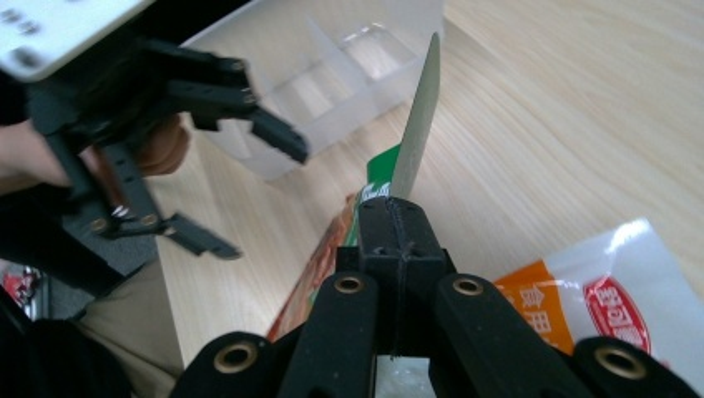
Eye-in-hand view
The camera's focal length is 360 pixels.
* **camera proximity the point at (x=437, y=269) vs the point at (x=339, y=143):** The point at (x=437, y=269)
* **camera range to the point at (x=223, y=80):** 22 cm
* **the point at (x=166, y=80) depth (from camera):** 21 cm
